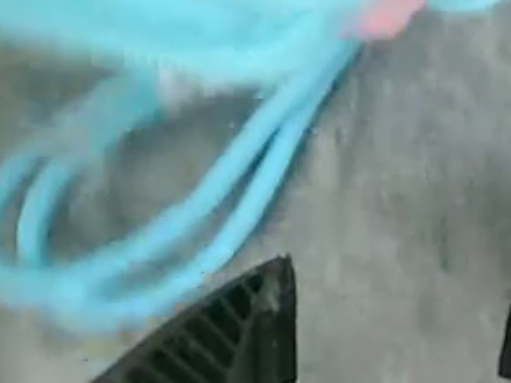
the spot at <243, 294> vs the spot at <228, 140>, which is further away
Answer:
The spot at <228, 140>, by depth.
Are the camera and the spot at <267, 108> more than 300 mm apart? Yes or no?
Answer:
no
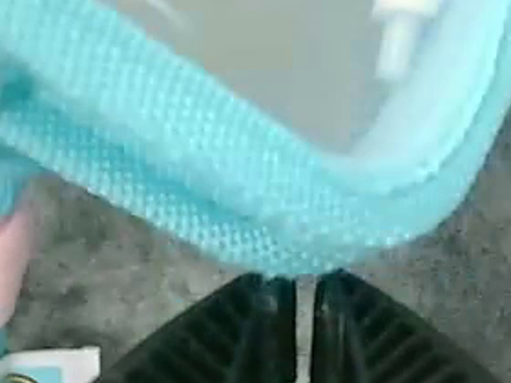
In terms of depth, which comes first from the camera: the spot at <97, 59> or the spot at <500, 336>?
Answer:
I'd say the spot at <97, 59>.
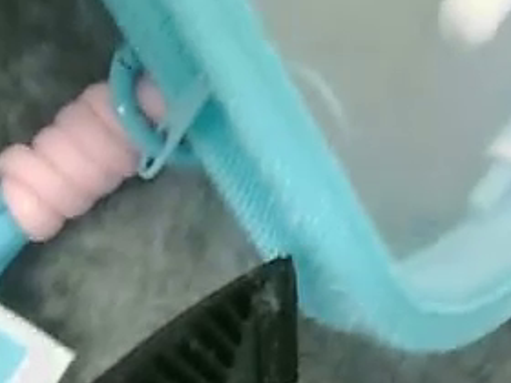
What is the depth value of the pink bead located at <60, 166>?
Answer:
The camera is 143 mm from the pink bead located at <60, 166>.
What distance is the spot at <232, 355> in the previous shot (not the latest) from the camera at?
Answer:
That's 113 mm.
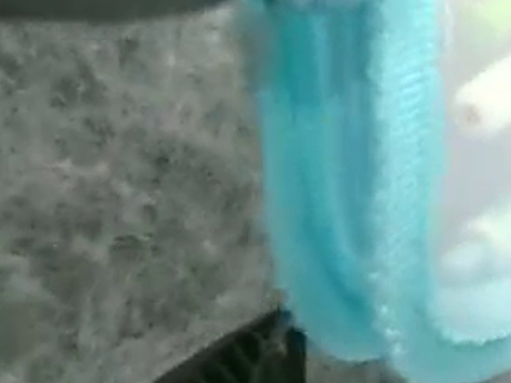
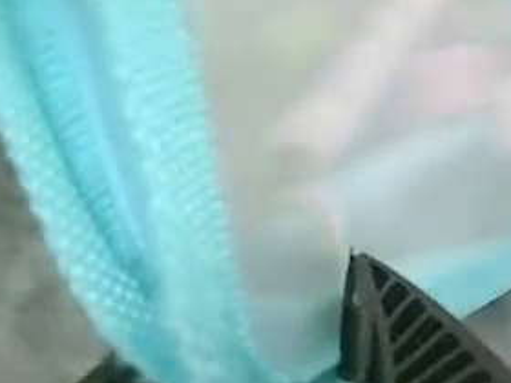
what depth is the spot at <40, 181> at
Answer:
107 mm from the camera.
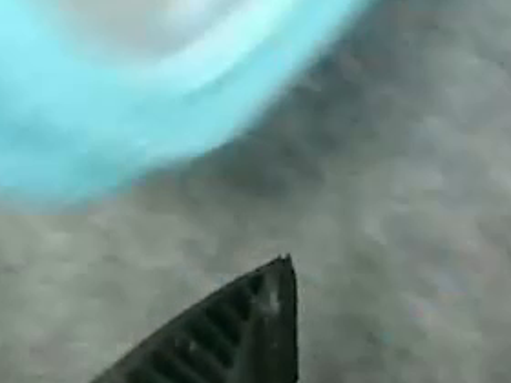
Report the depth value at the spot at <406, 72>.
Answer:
181 mm, roughly.
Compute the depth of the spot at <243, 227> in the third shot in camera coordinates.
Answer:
It's roughly 154 mm from the lens.
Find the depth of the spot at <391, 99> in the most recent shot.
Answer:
The depth is 178 mm.
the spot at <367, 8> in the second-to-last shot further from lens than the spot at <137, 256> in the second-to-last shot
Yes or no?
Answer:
yes
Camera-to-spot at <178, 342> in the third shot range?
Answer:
Its depth is about 112 mm.
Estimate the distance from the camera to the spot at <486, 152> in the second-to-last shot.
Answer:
The spot at <486, 152> in the second-to-last shot sits about 241 mm away.
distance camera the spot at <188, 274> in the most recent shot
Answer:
The camera is 162 mm from the spot at <188, 274> in the most recent shot.
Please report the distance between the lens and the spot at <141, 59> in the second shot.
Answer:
Depth: 98 mm.
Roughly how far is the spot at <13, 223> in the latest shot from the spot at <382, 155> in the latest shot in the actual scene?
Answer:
Straight line: 74 mm.
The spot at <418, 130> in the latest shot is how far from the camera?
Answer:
Maybe 177 mm.
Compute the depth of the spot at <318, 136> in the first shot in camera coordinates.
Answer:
Its depth is about 187 mm.
